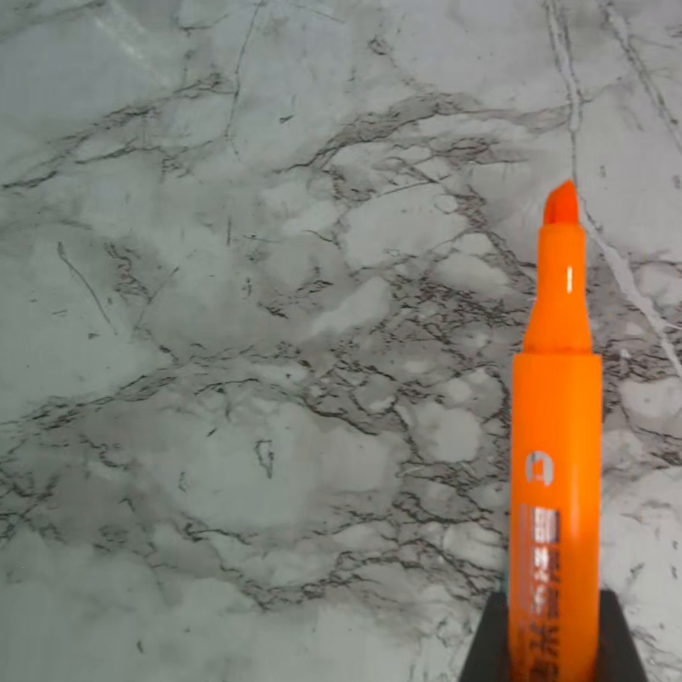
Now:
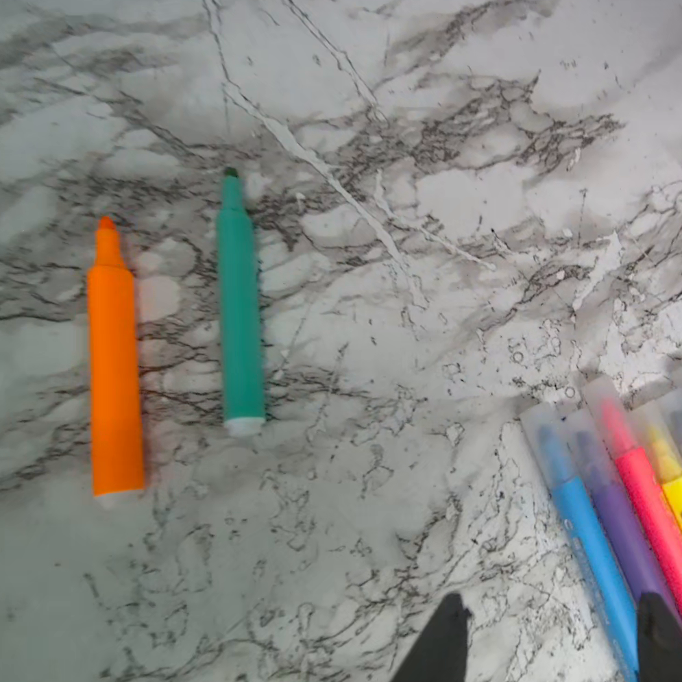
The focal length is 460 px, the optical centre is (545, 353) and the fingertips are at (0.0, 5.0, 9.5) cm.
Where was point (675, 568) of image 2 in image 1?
out of view
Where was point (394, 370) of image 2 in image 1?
out of view
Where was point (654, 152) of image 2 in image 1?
out of view
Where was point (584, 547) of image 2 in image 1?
out of view
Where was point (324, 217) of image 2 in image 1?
[647, 389]
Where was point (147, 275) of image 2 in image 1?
[452, 406]
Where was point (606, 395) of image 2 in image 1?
out of view
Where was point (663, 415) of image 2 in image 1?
out of view
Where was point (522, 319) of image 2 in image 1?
out of view
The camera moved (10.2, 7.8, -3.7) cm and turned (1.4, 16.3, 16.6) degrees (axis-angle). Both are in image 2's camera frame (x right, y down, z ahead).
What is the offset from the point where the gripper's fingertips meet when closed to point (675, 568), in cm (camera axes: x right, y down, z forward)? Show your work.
In image 1: out of view, so can't triangulate
Depth: about 20.6 cm
Right of the camera: about 5.8 cm
Down from the camera: about 9.0 cm
Offset = (right, down, depth) - fingertips = (5.8, 9.0, 20.6) - (0.0, 5.0, 9.5) = (5.8, 4.0, 11.1) cm
Is that point where the fingertips would close? no
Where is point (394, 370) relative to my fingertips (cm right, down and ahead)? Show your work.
In image 1: out of view, so can't triangulate
Depth: about 21.9 cm
Right of the camera = (x - centre x) * depth / focal length = (394 - 545) * 21.9 / 460 = -7.2 cm
Down from the camera = (y - centre y) * depth / focal length = (370 - 353) * 21.9 / 460 = 0.8 cm
Offset = (right, down, depth) - fingertips = (-7.2, 0.8, 21.9) - (0.0, 5.0, 9.5) = (-7.2, -4.2, 12.4) cm
Is that point where the fingertips would close? no
